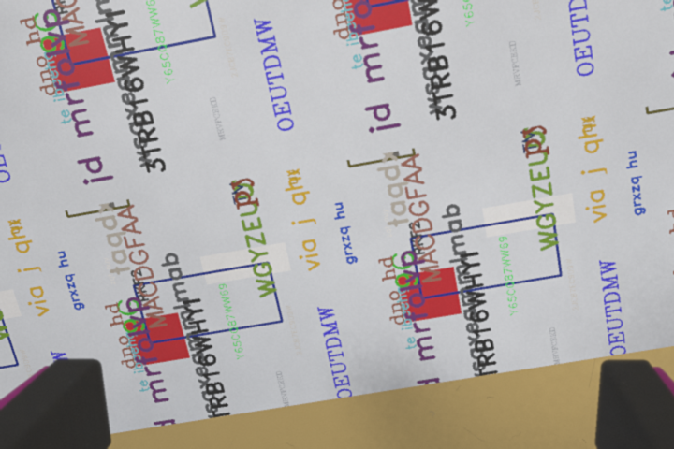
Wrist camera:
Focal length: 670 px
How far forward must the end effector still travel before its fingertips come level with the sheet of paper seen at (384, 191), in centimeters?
9.7cm.
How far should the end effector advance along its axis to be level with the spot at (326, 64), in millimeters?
98mm forward.
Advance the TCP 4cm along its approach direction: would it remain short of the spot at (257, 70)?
yes
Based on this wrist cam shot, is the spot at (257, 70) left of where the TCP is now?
yes
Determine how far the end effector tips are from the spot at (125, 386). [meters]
Around 0.136m, I'd say.
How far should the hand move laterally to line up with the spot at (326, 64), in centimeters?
That's 1.4cm to the left.
